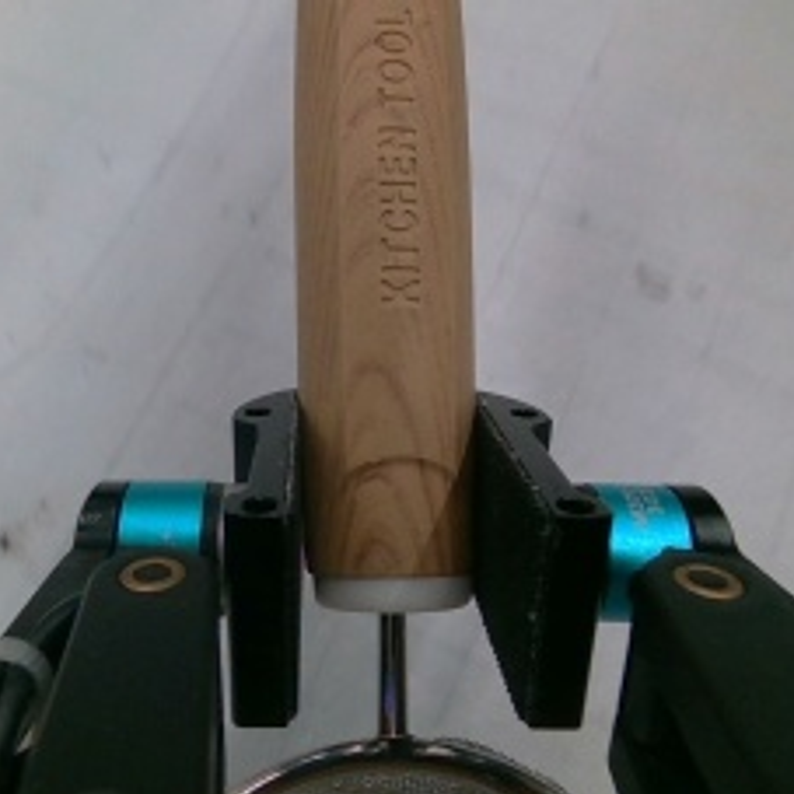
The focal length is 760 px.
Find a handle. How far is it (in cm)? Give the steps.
Position in the image: (379, 64)
Endpoints: (297, 307), (469, 304)
Size in pixels = √((469 − 297)² + (307 − 304)²) = 172 px
Real size ≈ 2.0 cm
Distance = focal length × real size ÷ size in pixels = 760 × 2.0 ÷ 172 = 8.8 cm
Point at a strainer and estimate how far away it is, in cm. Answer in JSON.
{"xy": [397, 785], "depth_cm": 8.8}
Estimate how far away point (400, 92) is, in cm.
8.7
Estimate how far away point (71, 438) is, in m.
0.155
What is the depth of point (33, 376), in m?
0.159
